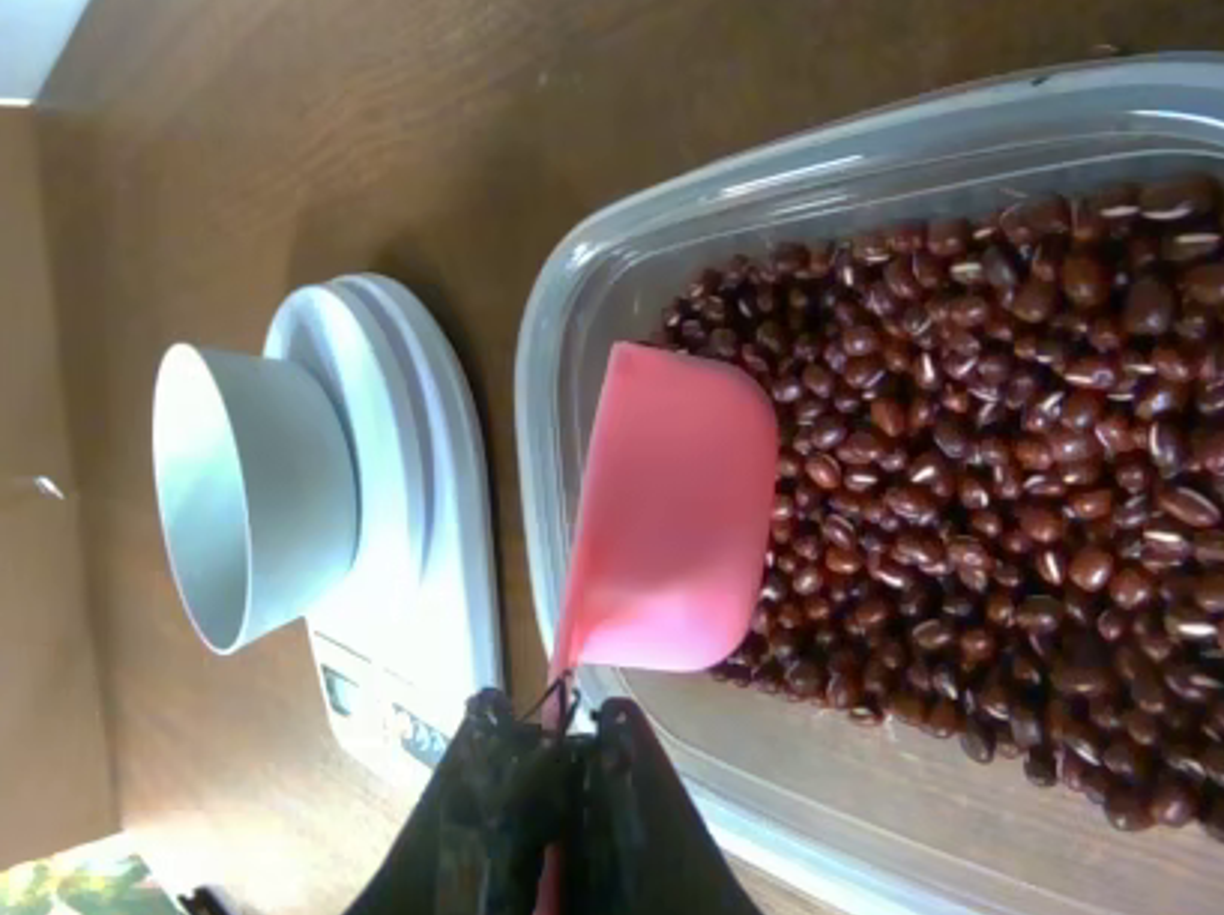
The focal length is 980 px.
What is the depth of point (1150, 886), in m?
0.129
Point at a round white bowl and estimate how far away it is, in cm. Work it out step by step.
Location: (255, 470)
Opposite edges: (233, 353), (279, 625)
Size in the image = √((279 − 233)² + (625 − 353)²) = 276 px
Real size ≈ 10.0 cm
Distance from the camera = focal length × real size ÷ size in the image = 980 × 10.0 ÷ 276 = 35.5 cm
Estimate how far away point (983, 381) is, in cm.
15.7
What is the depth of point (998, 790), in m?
0.160
